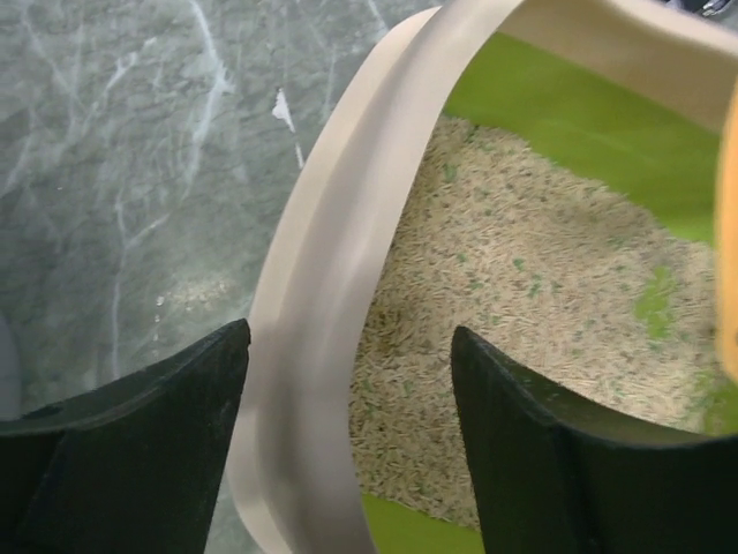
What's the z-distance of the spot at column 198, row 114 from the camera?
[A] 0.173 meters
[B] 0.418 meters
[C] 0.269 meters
C
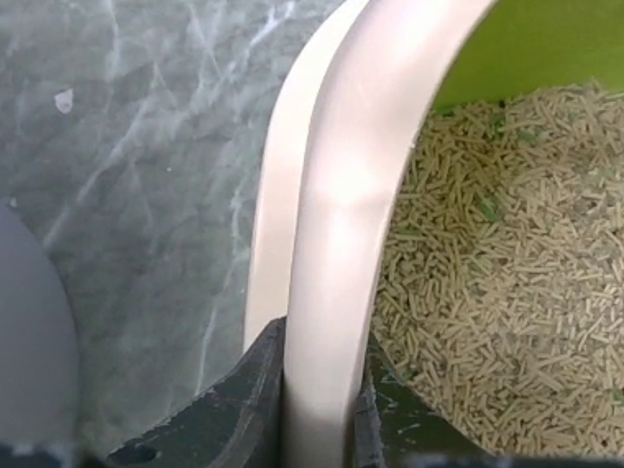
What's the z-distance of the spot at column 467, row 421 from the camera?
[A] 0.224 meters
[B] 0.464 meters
A
